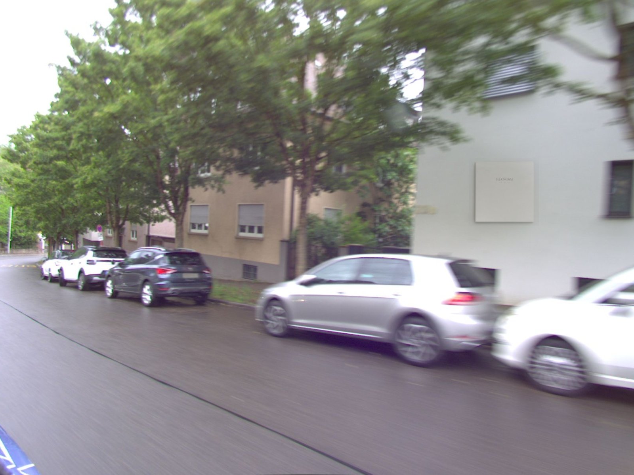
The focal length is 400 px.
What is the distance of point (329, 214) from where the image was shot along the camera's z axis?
16.0 metres

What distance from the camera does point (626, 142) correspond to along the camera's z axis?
8.78 m

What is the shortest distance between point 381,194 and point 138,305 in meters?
14.2

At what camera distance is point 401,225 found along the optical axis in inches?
734

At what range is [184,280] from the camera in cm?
1012

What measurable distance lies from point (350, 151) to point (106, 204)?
15.8 meters

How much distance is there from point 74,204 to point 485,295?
25.2 metres

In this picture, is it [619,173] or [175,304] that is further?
[175,304]

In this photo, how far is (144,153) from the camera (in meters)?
13.7

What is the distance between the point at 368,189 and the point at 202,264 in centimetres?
1003

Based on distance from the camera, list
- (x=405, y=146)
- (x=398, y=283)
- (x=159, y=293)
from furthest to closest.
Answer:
(x=159, y=293)
(x=405, y=146)
(x=398, y=283)

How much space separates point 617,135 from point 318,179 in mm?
6866

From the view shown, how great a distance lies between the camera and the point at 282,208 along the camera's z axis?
645 inches

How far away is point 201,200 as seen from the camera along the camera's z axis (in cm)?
2082

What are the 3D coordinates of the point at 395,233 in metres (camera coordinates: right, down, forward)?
(3.83, -0.18, 19.54)

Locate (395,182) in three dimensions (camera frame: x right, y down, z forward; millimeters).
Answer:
(3938, -2693, 20063)

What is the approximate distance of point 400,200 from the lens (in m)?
22.7

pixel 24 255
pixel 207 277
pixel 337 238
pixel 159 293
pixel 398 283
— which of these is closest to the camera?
pixel 398 283

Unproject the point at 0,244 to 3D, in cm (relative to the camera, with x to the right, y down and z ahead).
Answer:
(-6051, 119, 7410)

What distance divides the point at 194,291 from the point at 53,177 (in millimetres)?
14702

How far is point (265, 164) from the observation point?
1169cm

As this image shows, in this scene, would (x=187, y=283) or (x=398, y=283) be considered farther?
(x=187, y=283)

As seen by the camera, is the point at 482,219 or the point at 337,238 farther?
the point at 337,238
